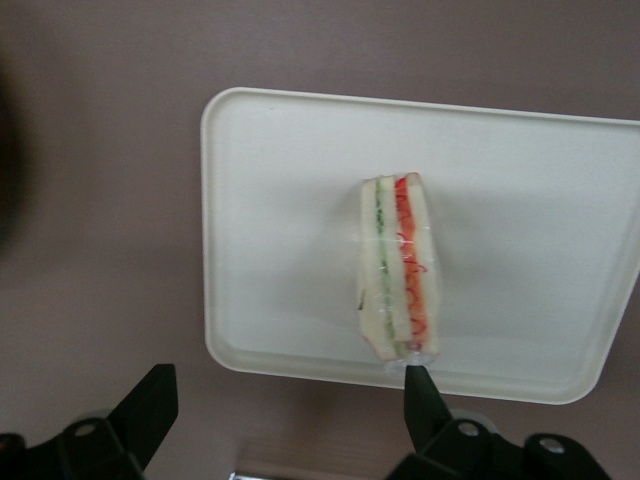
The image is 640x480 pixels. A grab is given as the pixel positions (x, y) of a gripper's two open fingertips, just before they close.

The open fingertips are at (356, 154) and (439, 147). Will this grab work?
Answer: No

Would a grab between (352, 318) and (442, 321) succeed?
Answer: Yes

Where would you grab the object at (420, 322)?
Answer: [[342, 301], [453, 337]]

